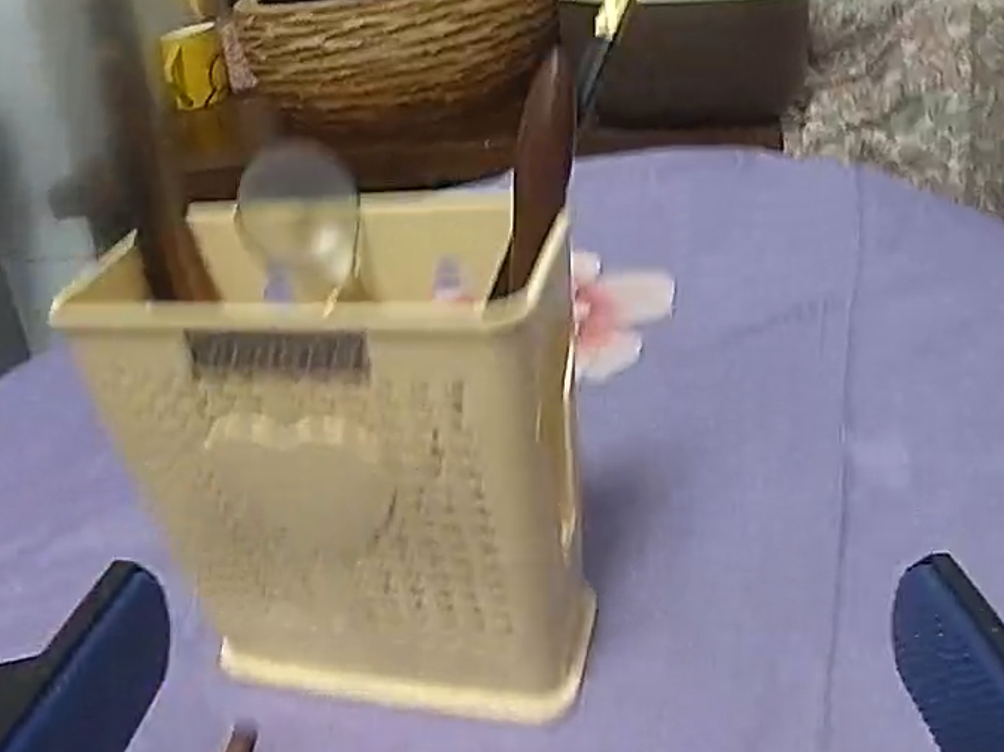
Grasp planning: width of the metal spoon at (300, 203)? The metal spoon at (300, 203) is roughly 46 mm across.
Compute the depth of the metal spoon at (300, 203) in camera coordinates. Relative to the camera, the metal spoon at (300, 203) sits at a depth of 267 mm.
